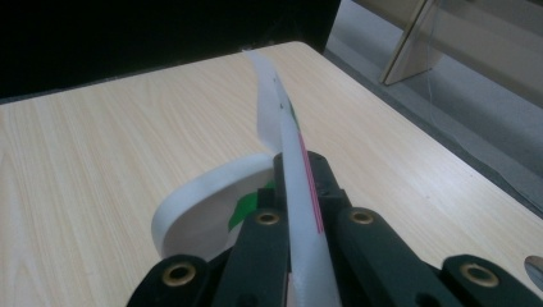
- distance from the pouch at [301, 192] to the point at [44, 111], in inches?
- 17 in
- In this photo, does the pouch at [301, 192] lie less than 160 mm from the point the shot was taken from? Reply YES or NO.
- YES
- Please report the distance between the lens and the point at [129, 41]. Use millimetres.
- 666 mm
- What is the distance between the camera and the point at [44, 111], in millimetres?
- 369 mm
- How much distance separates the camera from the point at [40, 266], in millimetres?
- 249 mm
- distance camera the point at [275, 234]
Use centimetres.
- 6 cm
